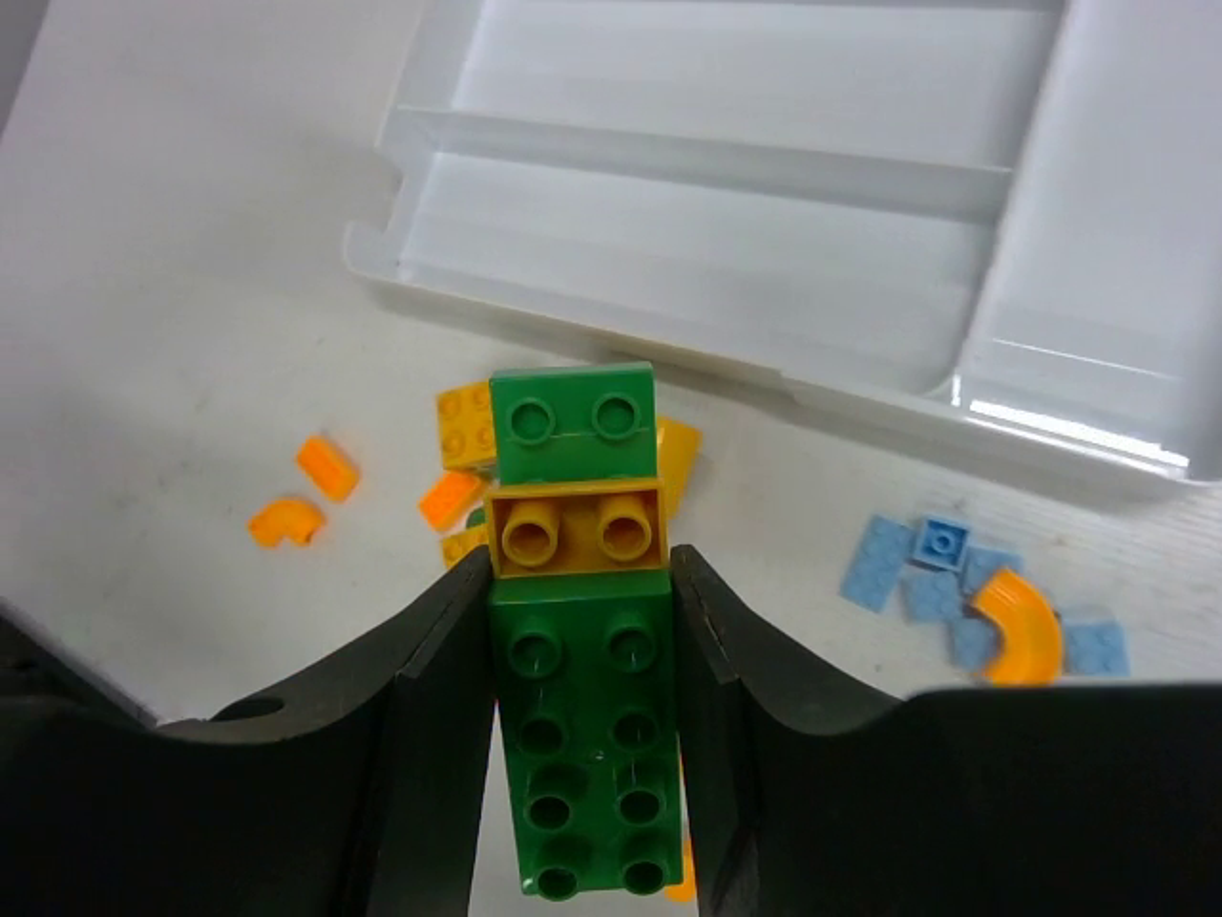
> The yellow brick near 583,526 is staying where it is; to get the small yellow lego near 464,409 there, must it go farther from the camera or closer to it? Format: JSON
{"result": "closer"}
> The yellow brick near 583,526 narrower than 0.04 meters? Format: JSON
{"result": true}
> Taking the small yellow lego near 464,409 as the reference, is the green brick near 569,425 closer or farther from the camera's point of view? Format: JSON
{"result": "closer"}
